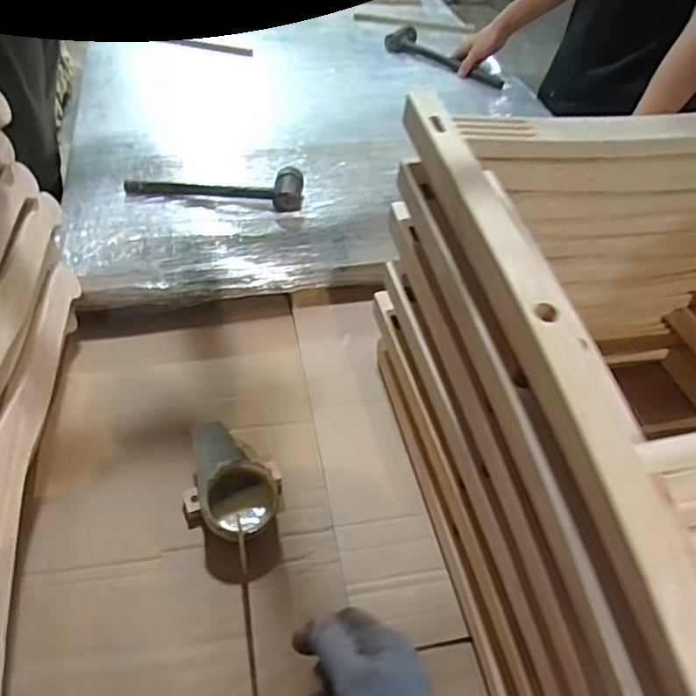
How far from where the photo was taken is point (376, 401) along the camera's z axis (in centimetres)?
83.9

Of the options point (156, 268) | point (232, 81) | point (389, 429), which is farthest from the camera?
point (232, 81)

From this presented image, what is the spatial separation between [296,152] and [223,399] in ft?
1.899

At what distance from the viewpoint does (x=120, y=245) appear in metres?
0.933

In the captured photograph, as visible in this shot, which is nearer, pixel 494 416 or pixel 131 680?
pixel 494 416

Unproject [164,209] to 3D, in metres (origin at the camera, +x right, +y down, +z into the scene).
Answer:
(-0.303, -0.229, 1.003)

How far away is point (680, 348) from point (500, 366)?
0.535 m

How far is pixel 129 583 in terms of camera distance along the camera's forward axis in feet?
2.147

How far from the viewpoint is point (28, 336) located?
0.705m

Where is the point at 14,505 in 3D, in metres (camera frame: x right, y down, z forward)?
(-0.328, 0.155, 0.599)

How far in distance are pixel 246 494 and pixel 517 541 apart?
1.021ft

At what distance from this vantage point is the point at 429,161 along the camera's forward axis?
22.88 inches

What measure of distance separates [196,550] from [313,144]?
0.834 meters

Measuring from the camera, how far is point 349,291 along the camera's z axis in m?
0.969

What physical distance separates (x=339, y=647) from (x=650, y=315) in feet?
2.456

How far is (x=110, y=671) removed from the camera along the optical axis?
1.946 ft

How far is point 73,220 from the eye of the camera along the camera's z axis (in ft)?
3.209

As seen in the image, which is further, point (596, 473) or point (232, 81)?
point (232, 81)

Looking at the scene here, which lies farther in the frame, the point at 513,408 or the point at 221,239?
the point at 221,239

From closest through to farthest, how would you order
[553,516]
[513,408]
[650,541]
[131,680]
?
[650,541] → [553,516] → [513,408] → [131,680]

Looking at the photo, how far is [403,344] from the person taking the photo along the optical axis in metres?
0.736

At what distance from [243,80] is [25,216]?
85.2 centimetres

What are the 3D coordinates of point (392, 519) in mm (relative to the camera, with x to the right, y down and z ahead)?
(52, 201, 714)
